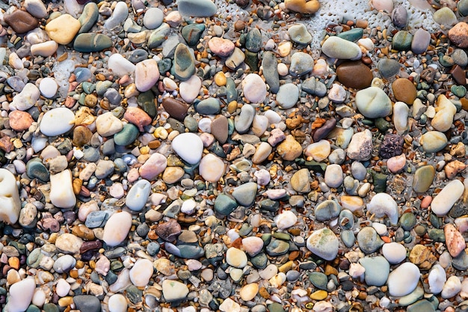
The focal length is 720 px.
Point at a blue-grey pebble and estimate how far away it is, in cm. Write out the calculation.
Location: (375, 270)
Opposite edges: (368, 257), (382, 285)
Size in pixels = √((382 - 368)² + (285 - 257)²) = 31 px
Real size ≈ 3.2 cm
Depth = focal length × real size / size in pixels = 720 × 3.2 / 31 = 74.3 cm
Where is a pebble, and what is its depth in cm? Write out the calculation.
Location: (341, 49)
Opposite edges: (322, 44), (361, 54)
Size in pixels = √((361 - 322)² + (54 - 44)²) = 40 px
Real size ≈ 4.2 cm
Depth = focal length × real size / size in pixels = 720 × 4.2 / 40 = 75.6 cm
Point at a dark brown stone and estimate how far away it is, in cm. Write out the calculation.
Location: (354, 75)
Opposite edges: (336, 69), (371, 79)
Size in pixels = √((371 - 336)² + (79 - 69)²) = 36 px
Real size ≈ 3.8 cm
Depth = focal length × real size / size in pixels = 720 × 3.8 / 36 = 76.0 cm
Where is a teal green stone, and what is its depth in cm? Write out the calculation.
Location: (91, 43)
Opposite edges: (73, 43), (111, 41)
Size in pixels = √((111 - 73)² + (43 - 41)²) = 38 px
Real size ≈ 4.0 cm
Depth = focal length × real size / size in pixels = 720 × 4.0 / 38 = 75.8 cm
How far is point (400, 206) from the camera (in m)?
0.744
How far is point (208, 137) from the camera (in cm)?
74.3
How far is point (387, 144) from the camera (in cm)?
74.2
